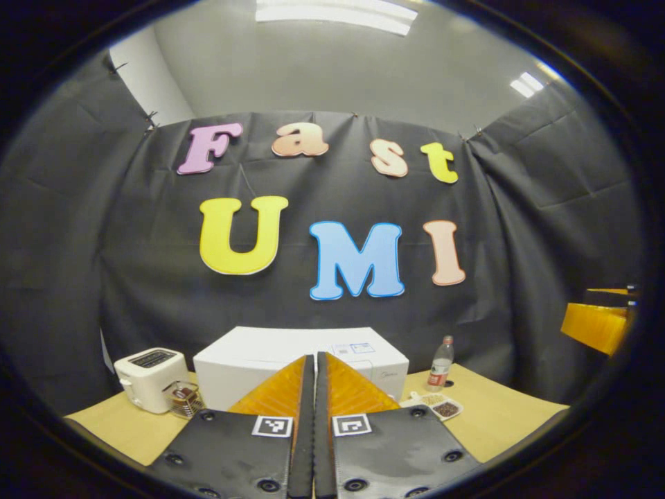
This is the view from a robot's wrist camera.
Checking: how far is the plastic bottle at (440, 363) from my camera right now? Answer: 0.548 m
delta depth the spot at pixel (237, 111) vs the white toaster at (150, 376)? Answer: 1.743 m
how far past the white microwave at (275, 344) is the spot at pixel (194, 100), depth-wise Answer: 1.232 m
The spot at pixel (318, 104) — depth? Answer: 2.039 m
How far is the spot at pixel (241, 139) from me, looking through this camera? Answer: 0.895 m
